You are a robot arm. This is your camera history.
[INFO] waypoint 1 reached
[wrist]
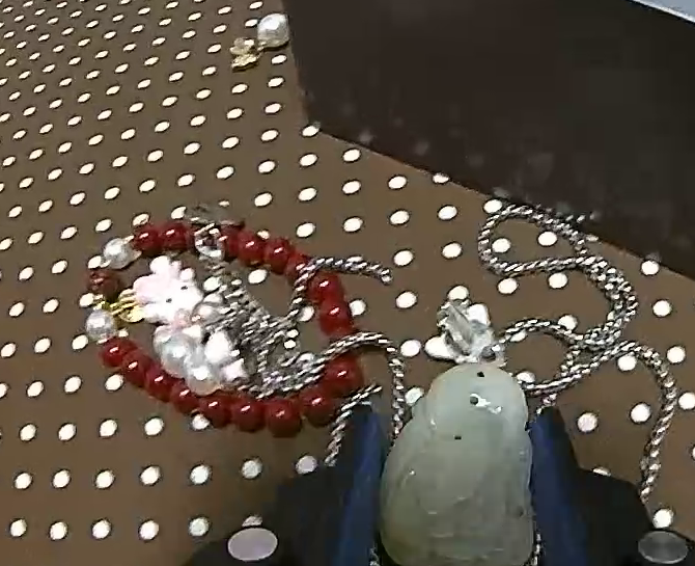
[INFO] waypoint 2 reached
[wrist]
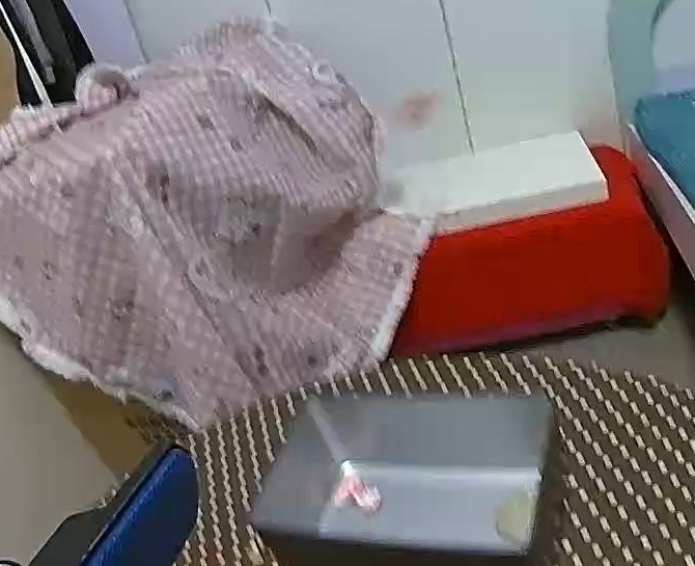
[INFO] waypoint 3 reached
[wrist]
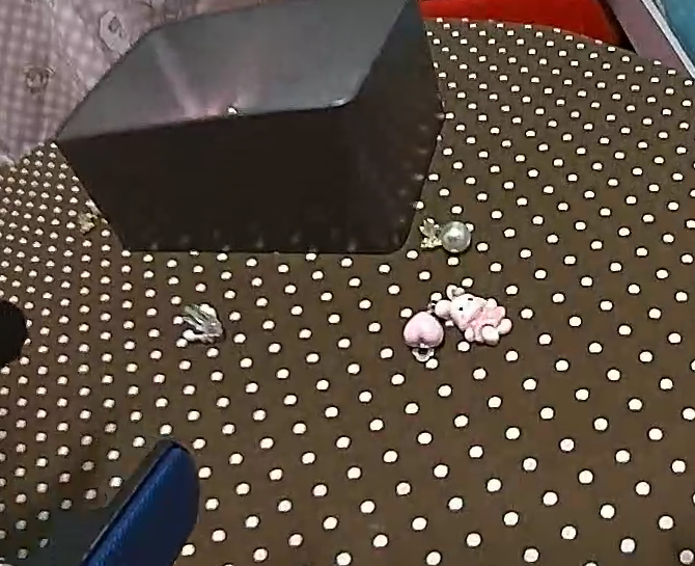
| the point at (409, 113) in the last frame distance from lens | 9.5 inches. |
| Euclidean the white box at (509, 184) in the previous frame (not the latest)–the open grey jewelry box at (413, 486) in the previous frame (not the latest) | 42.2 inches. |
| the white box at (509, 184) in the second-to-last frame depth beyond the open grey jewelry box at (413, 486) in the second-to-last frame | 38.2 inches. |
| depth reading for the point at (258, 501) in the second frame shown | 12.2 inches. |
